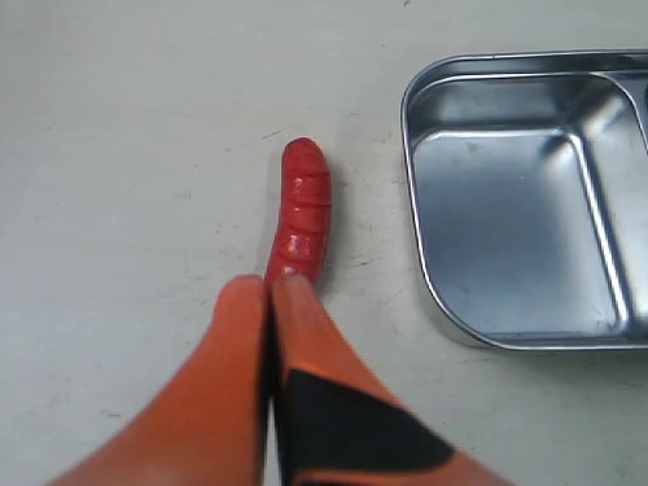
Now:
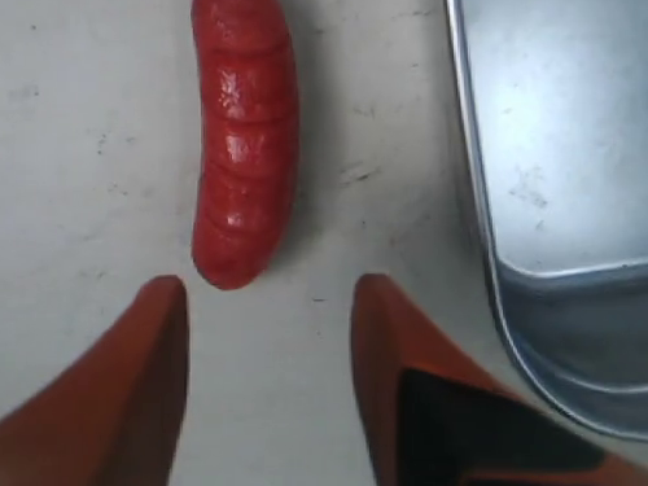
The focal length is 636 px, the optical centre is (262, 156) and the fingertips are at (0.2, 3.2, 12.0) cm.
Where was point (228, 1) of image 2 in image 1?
[303, 150]
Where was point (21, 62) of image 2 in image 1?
[184, 181]
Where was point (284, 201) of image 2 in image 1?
[320, 253]
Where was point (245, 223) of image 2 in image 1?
[299, 253]
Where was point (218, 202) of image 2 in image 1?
[285, 243]
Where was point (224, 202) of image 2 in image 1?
[289, 242]
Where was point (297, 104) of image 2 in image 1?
[330, 210]
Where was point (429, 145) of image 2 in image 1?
[401, 251]
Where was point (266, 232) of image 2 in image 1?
[309, 263]
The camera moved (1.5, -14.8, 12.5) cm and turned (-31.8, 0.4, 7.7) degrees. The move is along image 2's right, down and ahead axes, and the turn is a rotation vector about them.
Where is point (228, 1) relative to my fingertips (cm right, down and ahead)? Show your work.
Match in image 1: (303, 150)
Lens distortion: small
Without the rotation = (303, 150) rotated by (31.8, -0.4, -7.7) degrees = (277, -252)
Parallax in y = -252 − 1 = -253 px
Pixels from centre = -252 − 156 = -408 px
Depth = (focal length × move down − pixels from centre × move ahead) ÷ parallax = (636 × (-14.8) − (-408) × 12.5) ÷ (-253) = (-9412.8 − (-5100)) ÷ (-253) = -4312.8 ÷ (-253) = 17.0 cm
Right of the camera = (x − centre x) × depth ÷ focal length = (228 − 262) × 17.0 ÷ 636 = -0.9 cm
Down from the camera = (y − centre y) × depth ÷ focal length = (1 − 156) × 17.0 ÷ 636 = -4.1 cm
From the fingertips = (right, down, depth) − fingertips = (-0.9, -4.1, 17.0) − (0.2, 3.2, 12.0) = (-1.1, -7.3, 5.0) cm
Between the fingers? no
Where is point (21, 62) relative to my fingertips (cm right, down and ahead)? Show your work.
Match in image 1: (184, 181)
Lens distortion: small
Without the rotation = (184, 181) rotated by (31.8, -0.4, -7.7) degrees = (146, -190)
Parallax in y = -190 − 62 = -252 px
Pixels from centre = -190 − 156 = -346 px
Depth = (focal length × move down − pixels from centre × move ahead) ÷ parallax = (636 × (-14.8) − (-346) × 12.5) ÷ (-252) = (-9412.8 − (-4325)) ÷ (-252) = -5087.8 ÷ (-252) = 20.2 cm
Right of the camera = (x − centre x) × depth ÷ focal length = (21 − 262) × 20.2 ÷ 636 = -7.7 cm
Down from the camera = (y − centre y) × depth ÷ focal length = (62 − 156) × 20.2 ÷ 636 = -3.0 cm
From the fingertips = (right, down, depth) − fingertips = (-7.7, -3.0, 20.2) − (0.2, 3.2, 12.0) = (-7.9, -6.2, 8.2) cm
Between the fingers? no
